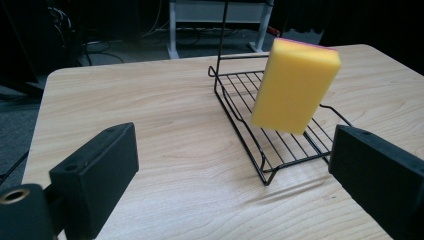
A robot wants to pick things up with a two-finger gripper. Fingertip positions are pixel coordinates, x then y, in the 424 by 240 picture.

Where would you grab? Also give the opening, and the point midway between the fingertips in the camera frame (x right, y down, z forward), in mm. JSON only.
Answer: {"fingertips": [[276, 184], [277, 161]], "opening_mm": 32, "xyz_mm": [75, 60, 251]}

